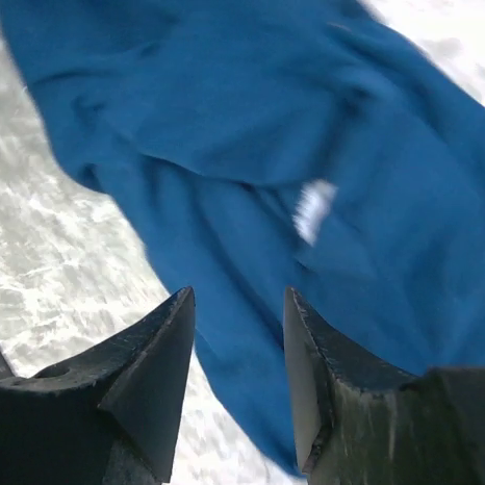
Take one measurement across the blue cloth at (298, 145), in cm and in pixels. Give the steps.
Physical size ≈ 21.1 cm
Edge pixels: (146, 249), (426, 59)
Size in the image = √((426 − 146)² + (249 − 59)²) = 338 px
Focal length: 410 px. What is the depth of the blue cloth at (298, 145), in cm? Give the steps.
Depth = focal length × physical size / size in the image = 410 × 21.1 / 338 = 25.6 cm
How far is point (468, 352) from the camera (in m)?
0.28
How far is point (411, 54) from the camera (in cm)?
24.5
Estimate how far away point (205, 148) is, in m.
0.25
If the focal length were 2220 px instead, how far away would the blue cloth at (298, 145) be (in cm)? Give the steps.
Depth = focal length × physical size / size in the image = 2220 × 21.1 / 338 = 138.6 cm
